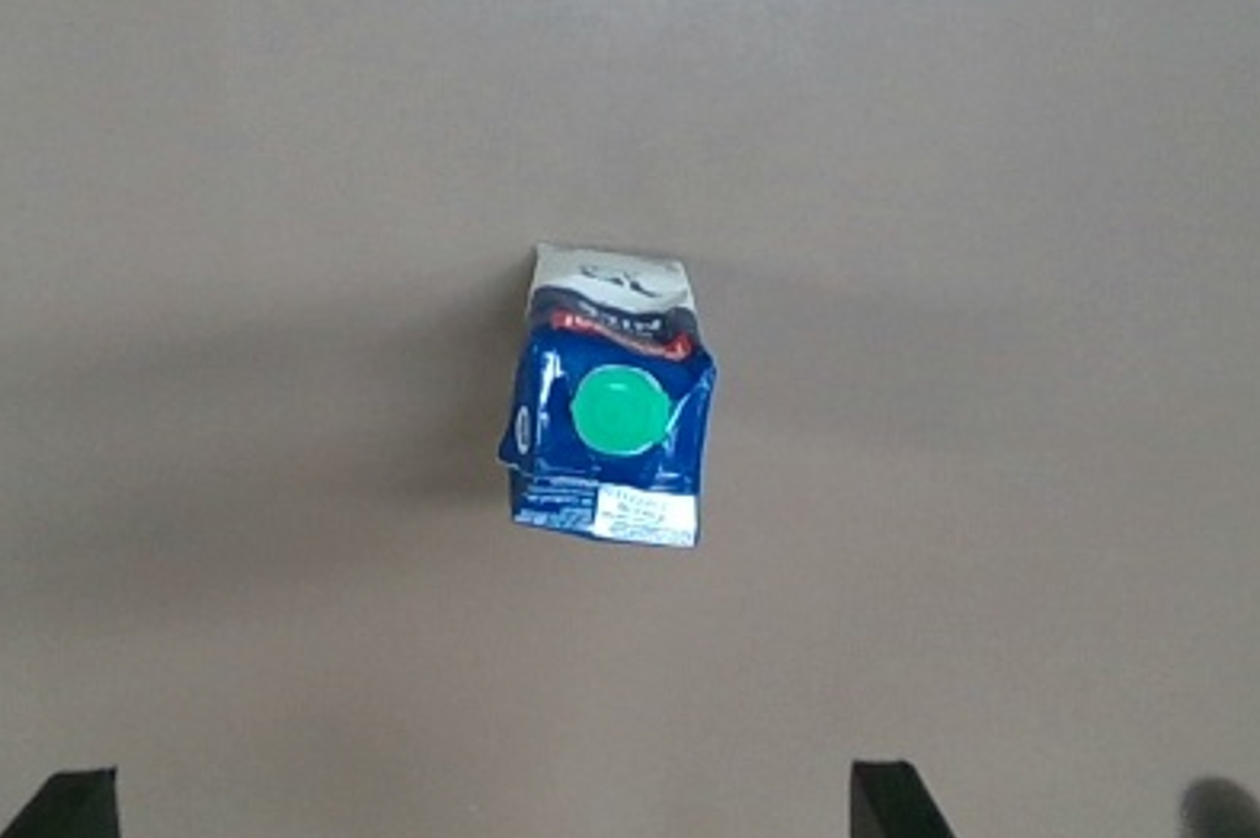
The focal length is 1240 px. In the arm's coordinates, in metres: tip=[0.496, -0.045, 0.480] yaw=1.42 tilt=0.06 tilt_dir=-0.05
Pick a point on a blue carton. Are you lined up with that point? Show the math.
Blue carton: at (606, 433)
Spot straight below the gripper: (524, 351)
Offset right in the image ≈ 0.029 m
Offset up in the image ≈ -0.026 m
Image right, in the arm's axes = (cos(yaw), sin(yaw)) = (cos(1.42), sin(1.42)) = (0.150, 0.989)
Image up, in the arm's axes = (-sin(yaw), cos(yaw)) = (-0.989, 0.150)
Move = offset right * image right + offset up * image up = 0.029 * (0.150, 0.989) + (-0.026) * (-0.989, 0.150) = (0.030, 0.025) m
Goal = tip + move = (0.496, -0.045) + (0.030, 0.025) = (0.526, -0.020) m
Length of the move = sqrt(0.030^2 + 0.025^2) = 0.039 m
Lined up (within 0.02 m)? 0.039 >= 0.02, so no
